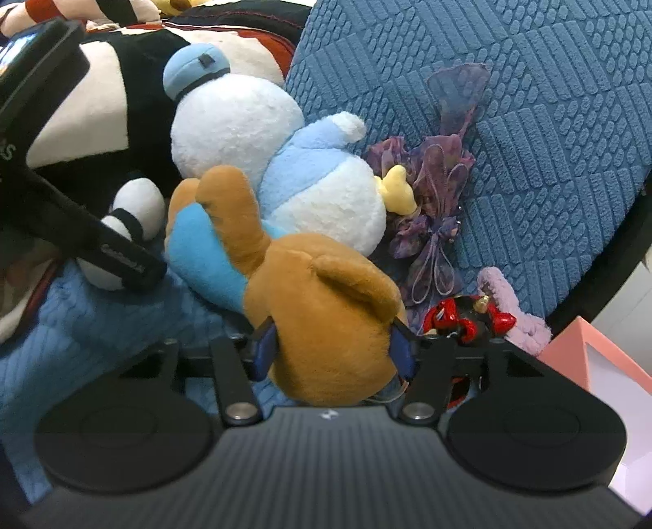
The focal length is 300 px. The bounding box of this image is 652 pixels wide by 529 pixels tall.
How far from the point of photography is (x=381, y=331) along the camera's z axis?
5.29 inches

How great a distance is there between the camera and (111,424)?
43 millimetres

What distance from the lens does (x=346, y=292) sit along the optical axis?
0.13 metres

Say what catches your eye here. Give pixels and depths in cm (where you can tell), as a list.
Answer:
- blue shirt [203, 254]: 17.7 cm
- blue quilted seat [550, 122]: 15.8 cm
- pink box [603, 366]
- purple ribbon bow [436, 195]: 20.6 cm

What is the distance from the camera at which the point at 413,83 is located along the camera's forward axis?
0.21 metres

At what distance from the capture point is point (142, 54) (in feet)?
0.66

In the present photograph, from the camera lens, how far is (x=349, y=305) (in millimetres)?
134

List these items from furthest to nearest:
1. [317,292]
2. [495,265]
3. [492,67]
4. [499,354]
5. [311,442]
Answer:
[495,265] > [492,67] > [317,292] > [499,354] > [311,442]

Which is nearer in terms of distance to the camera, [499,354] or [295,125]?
[499,354]

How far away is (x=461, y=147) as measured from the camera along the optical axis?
0.20 m

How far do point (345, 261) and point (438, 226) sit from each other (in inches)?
4.92

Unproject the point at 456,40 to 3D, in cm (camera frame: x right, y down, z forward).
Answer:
(10.0, -16.1, 17.7)

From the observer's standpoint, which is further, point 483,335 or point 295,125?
point 295,125

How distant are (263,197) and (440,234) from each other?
14.0 centimetres

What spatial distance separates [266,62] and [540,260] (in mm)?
342

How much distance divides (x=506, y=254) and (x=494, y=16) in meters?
0.19

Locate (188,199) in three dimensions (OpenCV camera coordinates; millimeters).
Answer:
(-94, -34, 188)

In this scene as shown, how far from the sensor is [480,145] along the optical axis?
7.82 inches
